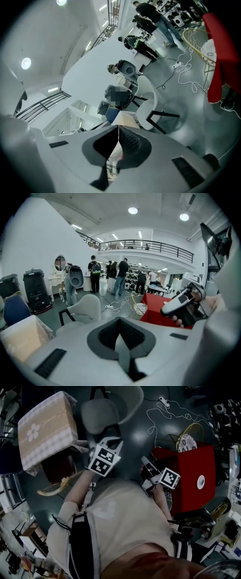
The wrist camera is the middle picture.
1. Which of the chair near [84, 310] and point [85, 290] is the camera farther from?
point [85, 290]
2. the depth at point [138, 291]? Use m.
3.582
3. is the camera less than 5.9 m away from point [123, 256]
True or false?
true
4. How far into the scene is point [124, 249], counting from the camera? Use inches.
140.5
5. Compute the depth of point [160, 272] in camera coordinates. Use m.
4.985
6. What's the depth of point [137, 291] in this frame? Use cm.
349.5
